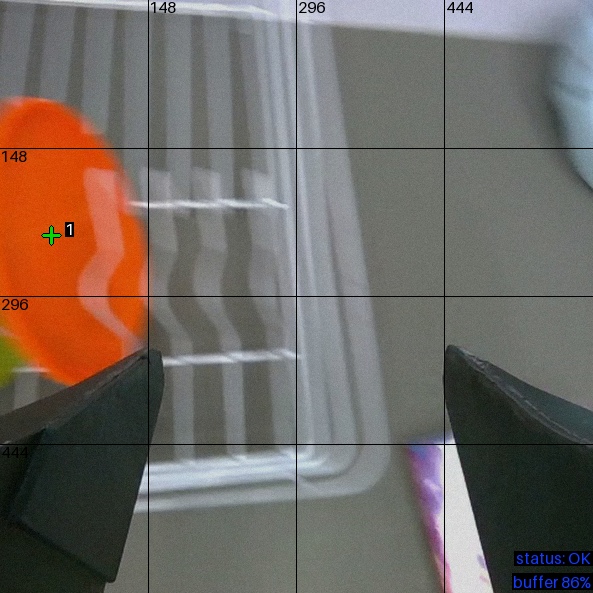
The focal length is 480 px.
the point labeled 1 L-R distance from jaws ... left: 11.8 cm
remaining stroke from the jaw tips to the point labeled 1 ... 8.5 cm
